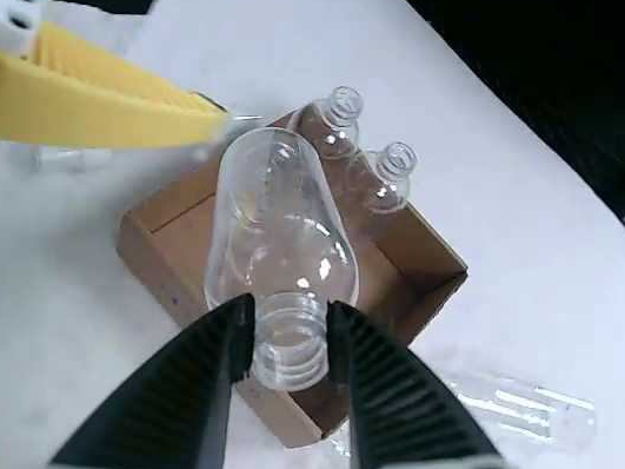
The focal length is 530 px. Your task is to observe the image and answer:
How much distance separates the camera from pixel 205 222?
34.4cm

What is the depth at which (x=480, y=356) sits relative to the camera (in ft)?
1.247

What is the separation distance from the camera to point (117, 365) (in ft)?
0.950

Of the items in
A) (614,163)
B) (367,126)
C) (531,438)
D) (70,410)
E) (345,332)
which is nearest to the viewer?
(345,332)

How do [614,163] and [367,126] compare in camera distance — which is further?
[614,163]

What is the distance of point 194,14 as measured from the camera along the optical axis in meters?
0.422

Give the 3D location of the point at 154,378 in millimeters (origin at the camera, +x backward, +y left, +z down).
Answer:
(-102, 30, 28)

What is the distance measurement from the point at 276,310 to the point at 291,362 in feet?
0.046

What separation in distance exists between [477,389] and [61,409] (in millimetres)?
261

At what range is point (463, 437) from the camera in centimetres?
8.7

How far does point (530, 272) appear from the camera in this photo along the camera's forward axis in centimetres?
43.6

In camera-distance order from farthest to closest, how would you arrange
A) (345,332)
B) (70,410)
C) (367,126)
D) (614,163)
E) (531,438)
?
1. (614,163)
2. (367,126)
3. (531,438)
4. (70,410)
5. (345,332)

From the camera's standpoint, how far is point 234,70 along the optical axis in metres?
0.414

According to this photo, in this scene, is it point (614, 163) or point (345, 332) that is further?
point (614, 163)

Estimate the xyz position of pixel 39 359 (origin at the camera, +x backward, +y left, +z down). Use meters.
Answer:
(-0.278, 0.141, 0.065)

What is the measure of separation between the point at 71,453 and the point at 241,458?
22.8cm

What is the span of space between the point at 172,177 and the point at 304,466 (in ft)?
0.651

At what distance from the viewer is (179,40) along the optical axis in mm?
405

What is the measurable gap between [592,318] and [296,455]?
28.3 cm

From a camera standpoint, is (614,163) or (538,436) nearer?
(538,436)

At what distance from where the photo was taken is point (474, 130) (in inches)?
19.24

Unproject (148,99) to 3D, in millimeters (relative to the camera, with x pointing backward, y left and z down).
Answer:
(-140, 42, -35)

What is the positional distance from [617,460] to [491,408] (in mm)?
112
